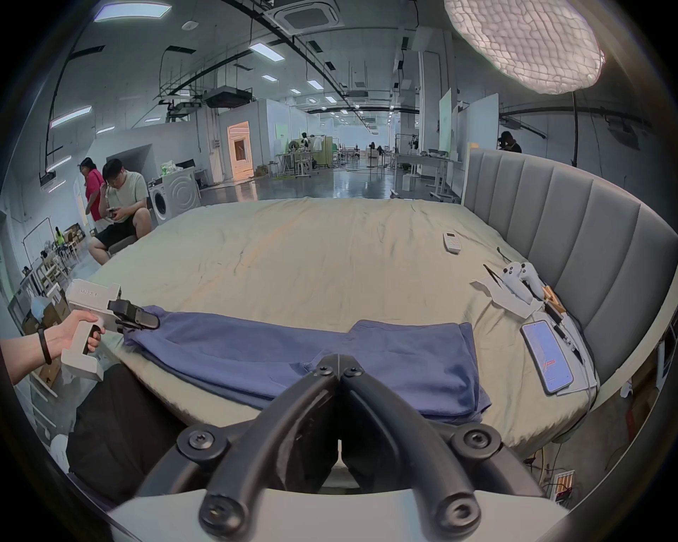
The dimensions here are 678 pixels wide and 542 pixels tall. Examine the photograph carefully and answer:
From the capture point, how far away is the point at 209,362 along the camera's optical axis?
254mm

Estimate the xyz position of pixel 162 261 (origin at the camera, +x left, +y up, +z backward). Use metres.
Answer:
(0.662, 0.036, -0.559)

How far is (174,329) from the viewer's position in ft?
0.989

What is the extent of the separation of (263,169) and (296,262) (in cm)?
696.9

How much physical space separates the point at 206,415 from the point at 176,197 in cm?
303.1

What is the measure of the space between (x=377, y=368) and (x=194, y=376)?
0.281 meters

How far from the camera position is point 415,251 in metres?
0.552

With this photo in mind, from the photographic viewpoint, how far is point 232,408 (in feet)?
0.687

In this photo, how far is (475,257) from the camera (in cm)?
52.2

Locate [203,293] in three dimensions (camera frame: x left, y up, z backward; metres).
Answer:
(0.328, -0.055, -0.412)

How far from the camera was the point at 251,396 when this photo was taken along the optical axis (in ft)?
0.731

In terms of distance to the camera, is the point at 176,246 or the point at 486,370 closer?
the point at 486,370

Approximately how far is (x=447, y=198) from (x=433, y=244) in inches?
131.10

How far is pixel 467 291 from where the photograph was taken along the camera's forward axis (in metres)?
0.401

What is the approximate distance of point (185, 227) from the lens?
877 millimetres

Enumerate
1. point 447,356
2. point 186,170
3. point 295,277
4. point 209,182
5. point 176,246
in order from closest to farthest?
point 447,356, point 295,277, point 176,246, point 186,170, point 209,182

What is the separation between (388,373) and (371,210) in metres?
0.758

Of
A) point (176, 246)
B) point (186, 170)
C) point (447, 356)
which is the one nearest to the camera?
point (447, 356)

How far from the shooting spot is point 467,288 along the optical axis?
0.410m

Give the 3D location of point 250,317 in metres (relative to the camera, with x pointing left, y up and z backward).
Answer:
(0.171, -0.089, -0.359)

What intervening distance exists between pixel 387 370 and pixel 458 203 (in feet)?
11.925

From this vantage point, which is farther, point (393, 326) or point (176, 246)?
point (176, 246)

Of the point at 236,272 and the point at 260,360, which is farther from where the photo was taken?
the point at 236,272
